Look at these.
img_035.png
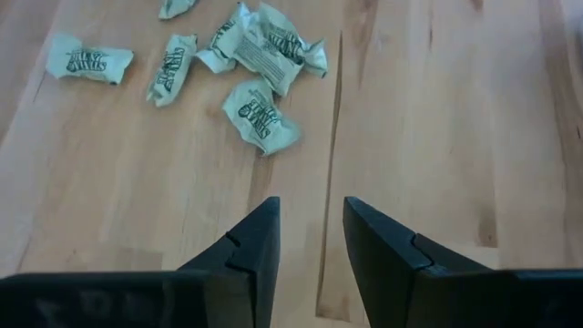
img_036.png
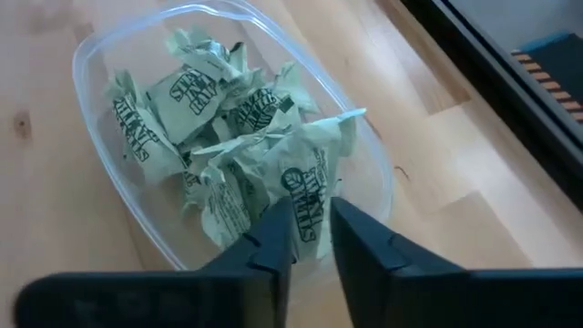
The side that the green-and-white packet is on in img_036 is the left.
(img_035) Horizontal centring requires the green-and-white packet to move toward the right.
